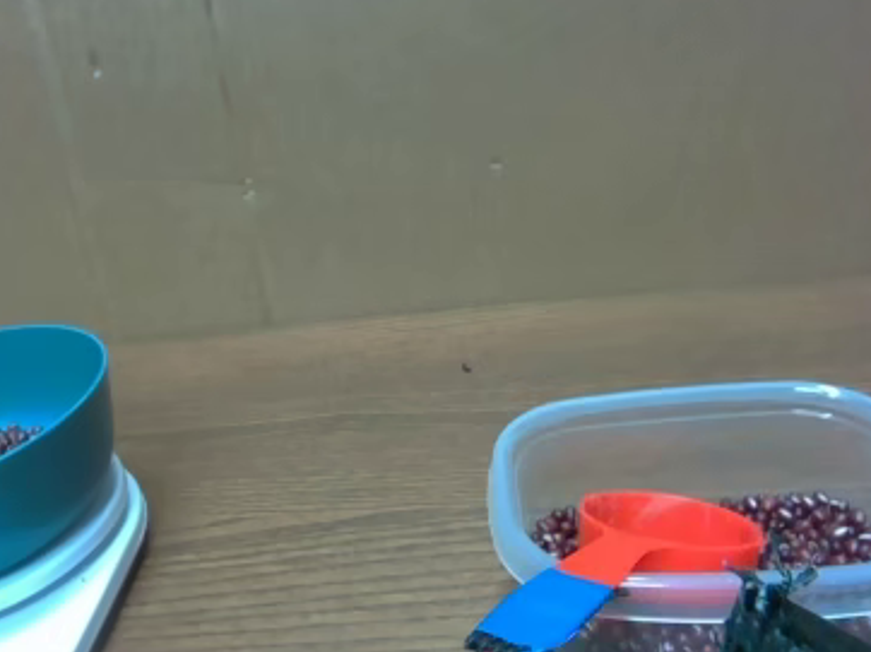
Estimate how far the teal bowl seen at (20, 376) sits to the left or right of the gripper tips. 18.9 cm left
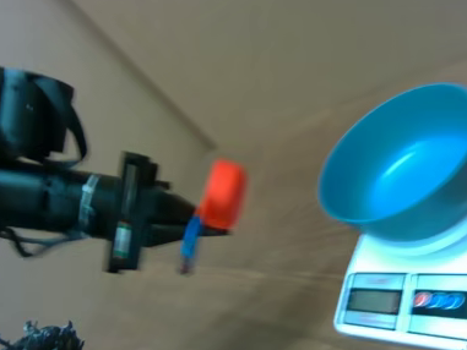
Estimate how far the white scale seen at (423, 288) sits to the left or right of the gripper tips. 13.0 cm right
